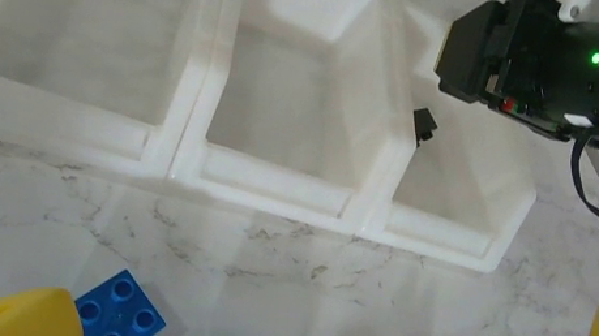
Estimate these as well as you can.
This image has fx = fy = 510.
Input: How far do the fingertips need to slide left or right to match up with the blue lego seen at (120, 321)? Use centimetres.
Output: Left by 9.1cm
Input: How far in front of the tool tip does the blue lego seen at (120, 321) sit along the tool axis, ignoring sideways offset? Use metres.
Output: 0.084m
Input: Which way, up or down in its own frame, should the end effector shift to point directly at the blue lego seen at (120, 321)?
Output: Down
